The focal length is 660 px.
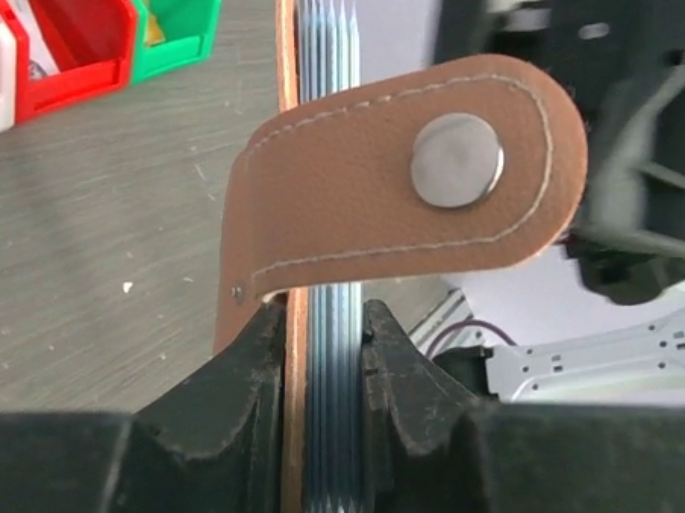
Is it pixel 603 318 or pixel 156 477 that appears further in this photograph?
pixel 603 318

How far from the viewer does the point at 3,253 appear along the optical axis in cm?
44.4

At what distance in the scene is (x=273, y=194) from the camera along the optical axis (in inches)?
3.95

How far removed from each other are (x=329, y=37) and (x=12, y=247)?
1.309ft

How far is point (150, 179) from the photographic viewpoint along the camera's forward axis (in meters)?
0.571

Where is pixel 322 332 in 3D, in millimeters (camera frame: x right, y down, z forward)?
(-4, 13, 112)

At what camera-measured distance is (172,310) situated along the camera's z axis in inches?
21.51

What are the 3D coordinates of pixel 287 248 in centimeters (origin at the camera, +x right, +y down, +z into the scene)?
(-0.8, -0.1, 9.9)

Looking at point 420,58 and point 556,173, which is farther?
point 420,58

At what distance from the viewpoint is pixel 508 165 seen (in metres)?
0.084

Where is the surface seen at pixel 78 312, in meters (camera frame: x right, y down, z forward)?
(-0.193, 0.041, 0.476)

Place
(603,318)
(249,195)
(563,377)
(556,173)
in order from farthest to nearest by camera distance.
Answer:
(603,318), (563,377), (249,195), (556,173)

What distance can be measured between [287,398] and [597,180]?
113 mm

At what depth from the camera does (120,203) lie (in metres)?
0.537

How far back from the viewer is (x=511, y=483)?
33 millimetres

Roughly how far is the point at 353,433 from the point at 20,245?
1.367 ft

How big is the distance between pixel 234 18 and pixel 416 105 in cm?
72.2

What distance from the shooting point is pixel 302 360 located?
11.0cm

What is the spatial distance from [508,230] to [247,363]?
43mm

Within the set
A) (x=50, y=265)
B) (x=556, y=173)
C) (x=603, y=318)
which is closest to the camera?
(x=556, y=173)

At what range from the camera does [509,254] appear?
0.085m

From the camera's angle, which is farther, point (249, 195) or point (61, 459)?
point (249, 195)
